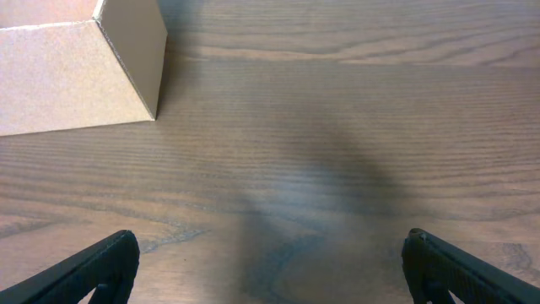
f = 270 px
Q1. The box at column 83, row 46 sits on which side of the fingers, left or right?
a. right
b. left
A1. b.

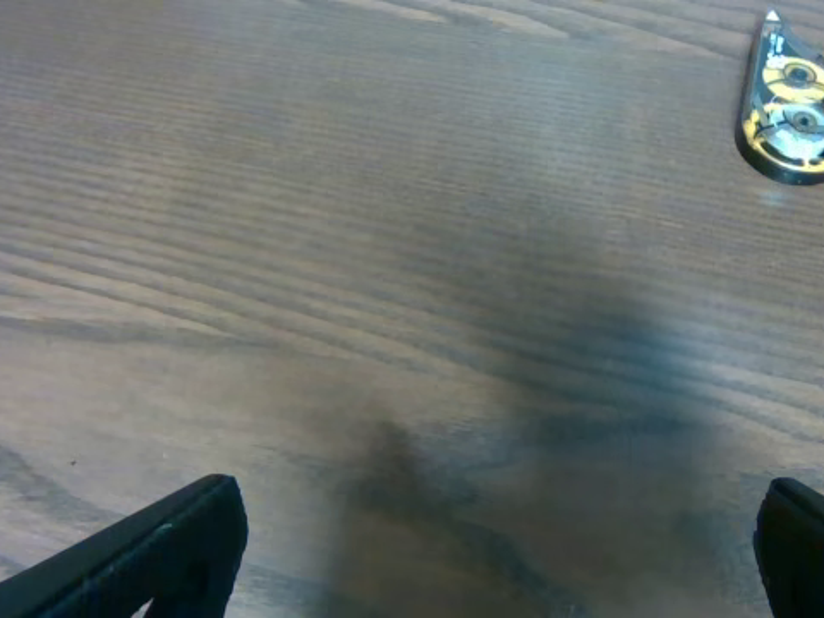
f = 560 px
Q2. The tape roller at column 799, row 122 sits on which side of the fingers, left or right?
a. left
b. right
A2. b.

